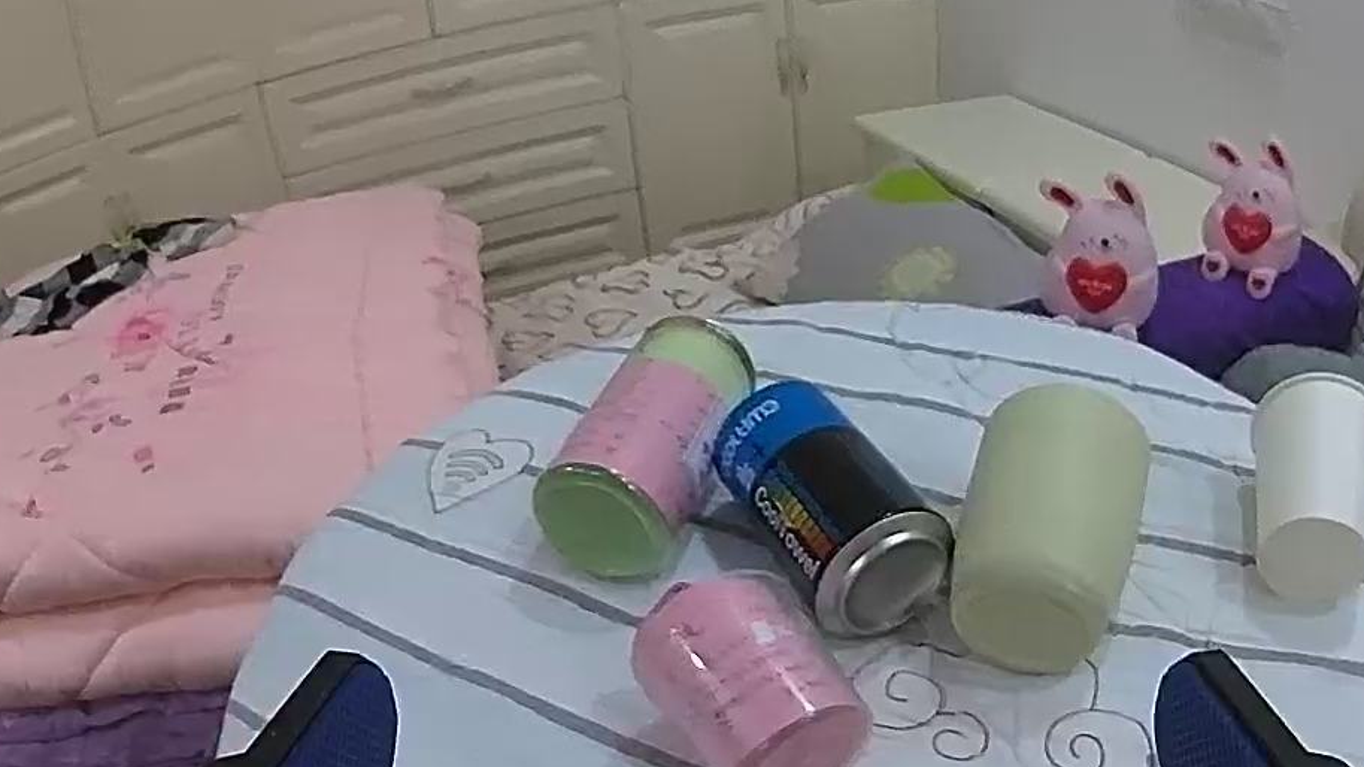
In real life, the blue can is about 0.121 m long.
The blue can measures 0.058 m across.
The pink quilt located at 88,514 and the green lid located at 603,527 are 0.670 m apart.
